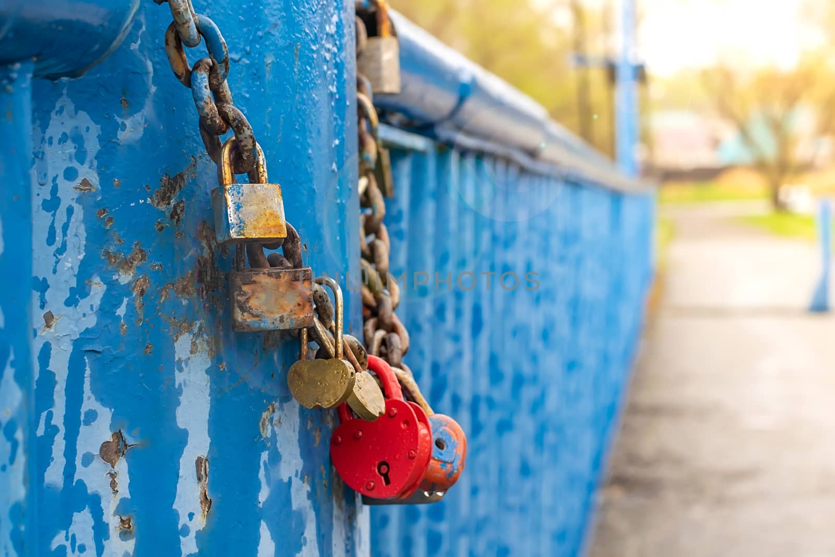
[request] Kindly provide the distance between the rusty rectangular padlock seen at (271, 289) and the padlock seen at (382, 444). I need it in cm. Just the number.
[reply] 15.4
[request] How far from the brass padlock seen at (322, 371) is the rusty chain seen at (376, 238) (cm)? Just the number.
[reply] 19.7
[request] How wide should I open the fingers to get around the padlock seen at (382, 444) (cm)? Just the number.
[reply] 6.6
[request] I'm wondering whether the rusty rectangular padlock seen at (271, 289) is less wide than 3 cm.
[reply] no
